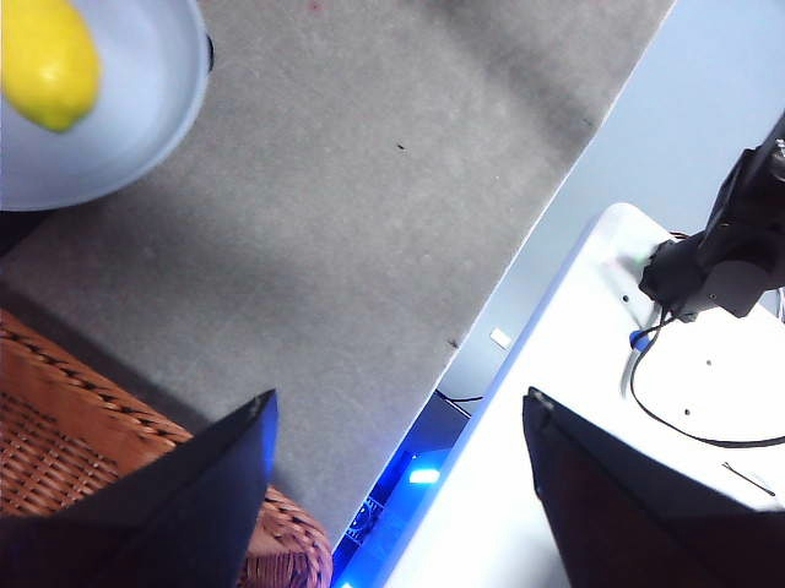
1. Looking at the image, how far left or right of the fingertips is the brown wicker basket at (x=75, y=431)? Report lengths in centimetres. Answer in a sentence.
Taken left-right from the claw, the brown wicker basket is located 18.8cm to the left.
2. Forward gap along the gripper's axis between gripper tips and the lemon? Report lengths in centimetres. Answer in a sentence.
Counting only the direction the gripper points, the lemon is ahead of the jaw tips by 24.7cm.
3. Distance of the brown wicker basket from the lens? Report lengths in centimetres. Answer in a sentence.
In this image, the depth of the brown wicker basket is roughly 32.3cm.
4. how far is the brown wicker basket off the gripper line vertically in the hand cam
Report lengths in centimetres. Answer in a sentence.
The up/down offset of the brown wicker basket from the tool axis, in the gripper frame, is 11.5cm down.
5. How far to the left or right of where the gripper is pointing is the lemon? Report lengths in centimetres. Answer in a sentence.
The arm's lateral step to align the jaws with the lemon is 21.0cm to the left.
